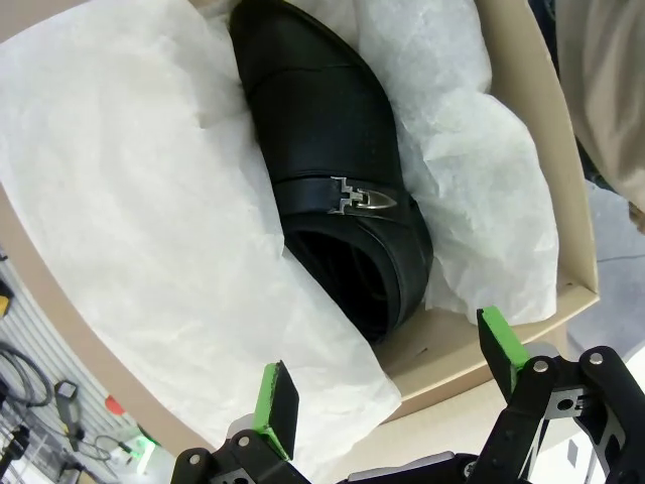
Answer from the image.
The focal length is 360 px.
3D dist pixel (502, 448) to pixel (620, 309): 148.0 centimetres.
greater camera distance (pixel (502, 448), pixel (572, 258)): Pixel (572, 258).
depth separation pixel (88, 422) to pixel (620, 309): 44.9 centimetres.
